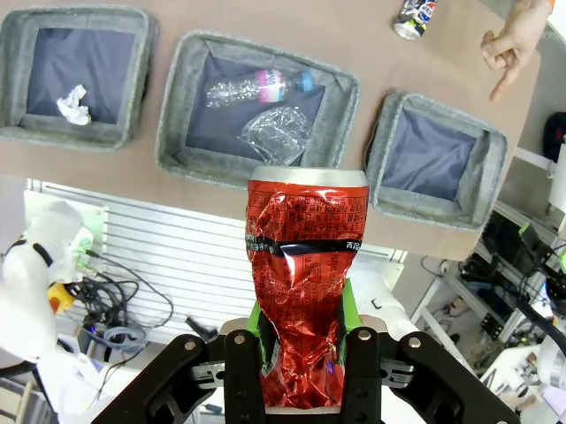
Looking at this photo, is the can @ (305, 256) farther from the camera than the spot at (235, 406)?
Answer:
yes
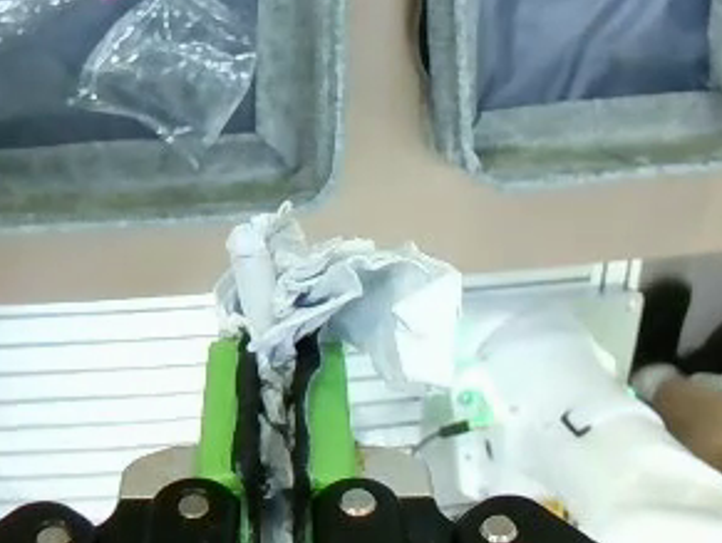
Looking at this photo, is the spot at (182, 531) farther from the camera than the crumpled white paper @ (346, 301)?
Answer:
no
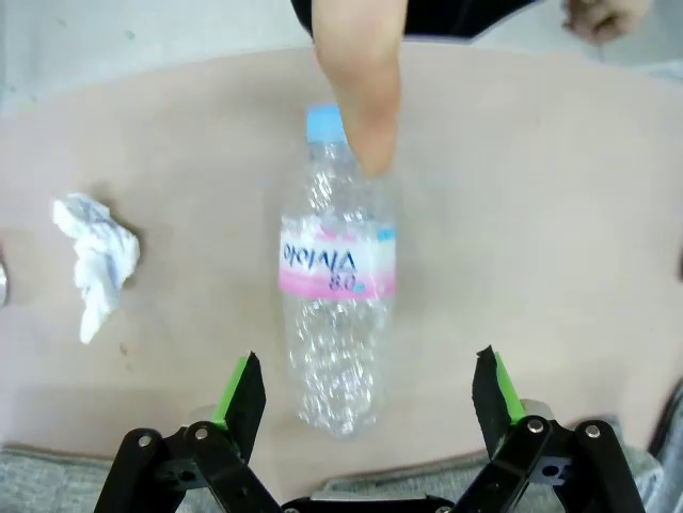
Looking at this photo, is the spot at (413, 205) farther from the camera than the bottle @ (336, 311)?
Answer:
yes
